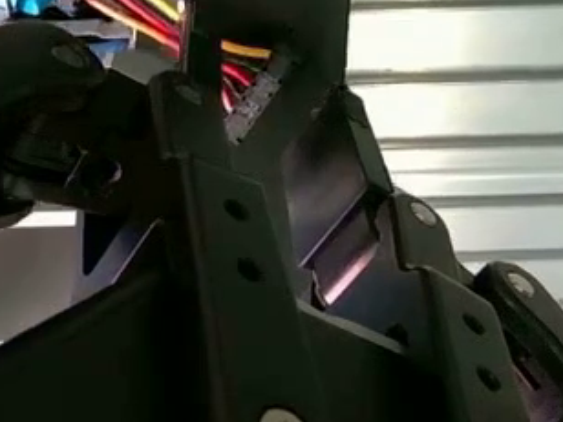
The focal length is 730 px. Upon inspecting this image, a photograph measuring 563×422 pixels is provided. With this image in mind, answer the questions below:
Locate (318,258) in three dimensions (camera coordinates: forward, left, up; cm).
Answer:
(13.5, -0.7, -0.8)

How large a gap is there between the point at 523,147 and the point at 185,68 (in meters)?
0.305

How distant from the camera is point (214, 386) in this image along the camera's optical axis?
2.68 inches

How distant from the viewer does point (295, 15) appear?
0.515 feet

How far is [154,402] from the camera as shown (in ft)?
0.236

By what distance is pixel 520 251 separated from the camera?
0.443 metres

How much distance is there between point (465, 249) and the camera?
439mm

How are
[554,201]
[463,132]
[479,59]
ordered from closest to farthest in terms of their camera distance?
[479,59]
[463,132]
[554,201]

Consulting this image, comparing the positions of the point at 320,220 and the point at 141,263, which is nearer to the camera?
the point at 141,263

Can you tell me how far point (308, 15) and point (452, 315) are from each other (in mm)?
83

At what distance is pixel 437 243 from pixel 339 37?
0.192 ft

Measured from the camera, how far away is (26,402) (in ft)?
0.210

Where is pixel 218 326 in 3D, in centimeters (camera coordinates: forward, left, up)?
(7.4, 0.6, -1.1)

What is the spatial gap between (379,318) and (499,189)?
0.324 m

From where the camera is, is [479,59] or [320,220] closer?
[320,220]

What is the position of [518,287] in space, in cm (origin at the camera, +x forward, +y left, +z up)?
(12.7, -3.9, -1.2)

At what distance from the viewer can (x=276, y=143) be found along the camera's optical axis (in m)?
0.153

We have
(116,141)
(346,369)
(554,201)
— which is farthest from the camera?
(554,201)

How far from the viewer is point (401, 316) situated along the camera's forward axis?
0.104 meters

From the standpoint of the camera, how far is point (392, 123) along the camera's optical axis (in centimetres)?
38.3

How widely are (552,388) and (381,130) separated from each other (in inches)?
11.06

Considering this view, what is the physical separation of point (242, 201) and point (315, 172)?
6.0 cm

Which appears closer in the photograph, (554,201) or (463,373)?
(463,373)
